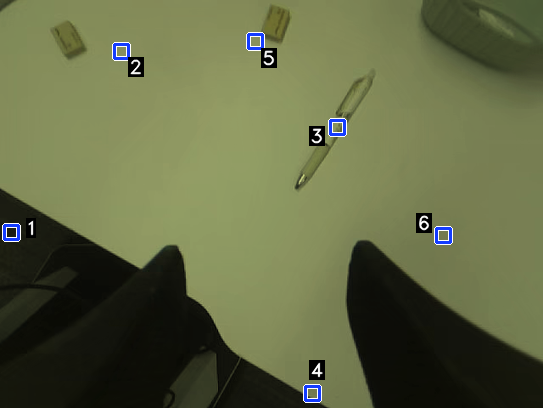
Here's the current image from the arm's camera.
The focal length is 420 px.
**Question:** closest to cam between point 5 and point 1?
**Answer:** point 5

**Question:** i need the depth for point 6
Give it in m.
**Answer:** 0.40 meters

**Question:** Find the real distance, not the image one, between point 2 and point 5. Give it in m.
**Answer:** 0.14 meters

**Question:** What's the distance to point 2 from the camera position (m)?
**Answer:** 0.42 meters

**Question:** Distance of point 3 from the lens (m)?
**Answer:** 0.41 meters

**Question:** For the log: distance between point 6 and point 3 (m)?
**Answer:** 0.15 meters

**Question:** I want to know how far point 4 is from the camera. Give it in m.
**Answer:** 0.39 meters

